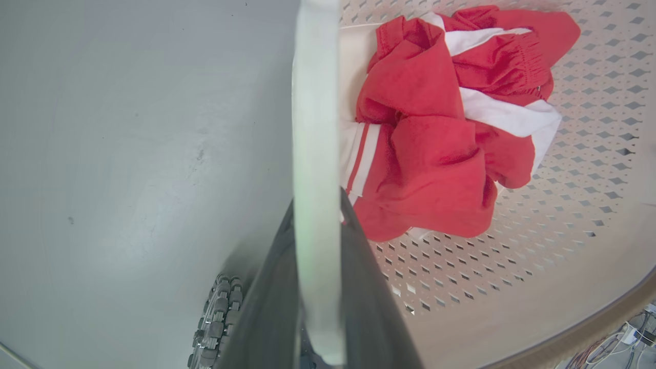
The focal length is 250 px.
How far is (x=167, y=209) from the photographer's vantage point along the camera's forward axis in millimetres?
452

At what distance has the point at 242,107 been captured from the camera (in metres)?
0.450

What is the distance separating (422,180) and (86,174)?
0.526m

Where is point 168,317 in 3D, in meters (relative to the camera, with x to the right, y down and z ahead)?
(-0.318, 0.283, 0.494)

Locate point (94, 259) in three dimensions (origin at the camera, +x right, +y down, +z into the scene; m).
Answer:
(-0.421, 0.148, 0.437)

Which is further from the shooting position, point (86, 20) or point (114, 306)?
point (114, 306)

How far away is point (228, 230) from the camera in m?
0.484

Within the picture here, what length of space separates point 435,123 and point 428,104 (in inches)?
0.72

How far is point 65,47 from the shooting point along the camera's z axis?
36.6 cm

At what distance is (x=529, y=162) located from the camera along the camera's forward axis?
0.228 m

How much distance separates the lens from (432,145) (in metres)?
0.188

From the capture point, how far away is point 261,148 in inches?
18.62

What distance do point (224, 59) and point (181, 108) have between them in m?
0.114

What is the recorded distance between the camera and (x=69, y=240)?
16.58 inches

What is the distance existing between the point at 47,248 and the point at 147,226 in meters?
0.174

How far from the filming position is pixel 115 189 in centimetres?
42.5

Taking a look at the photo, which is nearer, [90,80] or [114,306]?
[90,80]

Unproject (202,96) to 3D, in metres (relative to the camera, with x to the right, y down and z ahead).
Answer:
(-0.214, -0.141, 0.431)

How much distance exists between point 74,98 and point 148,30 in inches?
6.36

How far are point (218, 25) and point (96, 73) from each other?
0.688 feet
